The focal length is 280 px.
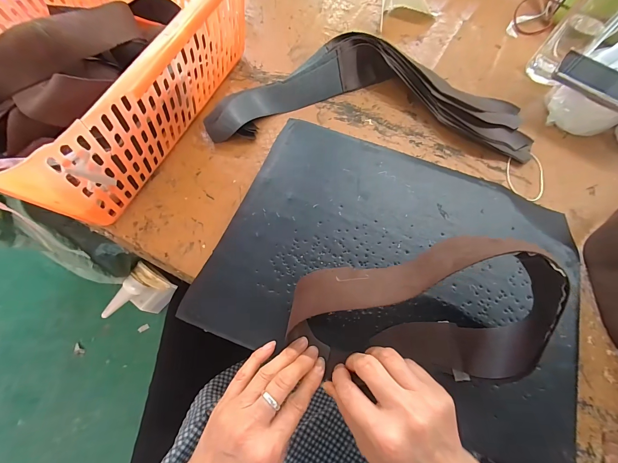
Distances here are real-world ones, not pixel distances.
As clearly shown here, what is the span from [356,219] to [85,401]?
1.06 meters

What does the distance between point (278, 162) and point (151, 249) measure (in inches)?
7.75

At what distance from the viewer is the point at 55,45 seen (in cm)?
31.7

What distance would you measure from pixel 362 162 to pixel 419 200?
0.304 feet

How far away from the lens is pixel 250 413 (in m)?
0.23

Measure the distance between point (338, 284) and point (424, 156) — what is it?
0.881 ft

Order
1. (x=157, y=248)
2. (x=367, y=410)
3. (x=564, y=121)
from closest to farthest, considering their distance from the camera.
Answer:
(x=367, y=410), (x=157, y=248), (x=564, y=121)

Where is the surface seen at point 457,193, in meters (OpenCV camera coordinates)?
(0.196, -0.050, 0.369)

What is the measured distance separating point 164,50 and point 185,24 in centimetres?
3.7

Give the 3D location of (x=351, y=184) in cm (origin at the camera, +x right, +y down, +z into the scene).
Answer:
(5.6, -6.3, 37.2)

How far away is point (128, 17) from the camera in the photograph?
1.266 ft

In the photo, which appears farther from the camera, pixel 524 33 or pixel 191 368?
pixel 524 33

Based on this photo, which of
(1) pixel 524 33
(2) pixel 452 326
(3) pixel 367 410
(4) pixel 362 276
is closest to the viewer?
(3) pixel 367 410

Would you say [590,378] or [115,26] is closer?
[590,378]

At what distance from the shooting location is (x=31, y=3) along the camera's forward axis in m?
0.41

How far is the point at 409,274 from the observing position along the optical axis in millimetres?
250

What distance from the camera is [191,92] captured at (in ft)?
1.24

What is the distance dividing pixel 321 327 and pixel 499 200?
0.942 ft

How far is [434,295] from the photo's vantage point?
31.8 cm

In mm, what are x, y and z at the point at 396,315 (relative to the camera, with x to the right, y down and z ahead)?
(96, 92, 307)

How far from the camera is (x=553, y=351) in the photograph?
29.3 centimetres

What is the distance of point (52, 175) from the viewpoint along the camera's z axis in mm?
242

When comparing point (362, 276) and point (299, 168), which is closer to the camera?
point (362, 276)
